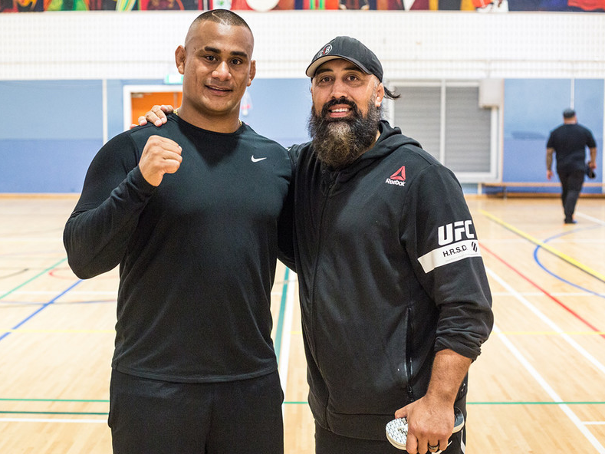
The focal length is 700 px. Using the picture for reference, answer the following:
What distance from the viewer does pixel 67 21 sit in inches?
570

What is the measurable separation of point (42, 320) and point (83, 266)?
4.56 m

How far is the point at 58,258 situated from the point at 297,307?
4286 mm

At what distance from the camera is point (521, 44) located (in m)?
14.9

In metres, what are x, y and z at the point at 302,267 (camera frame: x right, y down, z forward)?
(0.00, 0.13, 2.29)

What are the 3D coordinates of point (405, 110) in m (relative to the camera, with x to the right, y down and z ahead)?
(2.37, -2.68, 16.02)

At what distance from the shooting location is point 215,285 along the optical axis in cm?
210

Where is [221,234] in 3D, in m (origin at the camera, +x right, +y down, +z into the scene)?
(-0.24, 0.02, 2.10)

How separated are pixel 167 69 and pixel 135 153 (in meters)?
13.8

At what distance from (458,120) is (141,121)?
14.5m

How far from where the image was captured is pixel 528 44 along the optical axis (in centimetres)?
1486

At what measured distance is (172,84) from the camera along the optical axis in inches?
609

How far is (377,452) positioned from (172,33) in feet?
45.5

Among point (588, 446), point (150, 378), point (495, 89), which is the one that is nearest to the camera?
point (150, 378)

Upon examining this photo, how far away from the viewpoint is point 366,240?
212 cm

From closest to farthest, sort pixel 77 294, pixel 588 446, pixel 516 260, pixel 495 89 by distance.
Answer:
pixel 588 446, pixel 77 294, pixel 516 260, pixel 495 89

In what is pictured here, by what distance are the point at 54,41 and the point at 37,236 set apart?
547 centimetres

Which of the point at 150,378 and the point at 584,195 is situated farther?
the point at 584,195

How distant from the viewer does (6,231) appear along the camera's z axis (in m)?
11.4

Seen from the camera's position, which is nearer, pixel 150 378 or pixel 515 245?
pixel 150 378

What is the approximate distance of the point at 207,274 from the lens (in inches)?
82.3

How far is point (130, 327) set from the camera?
6.92ft
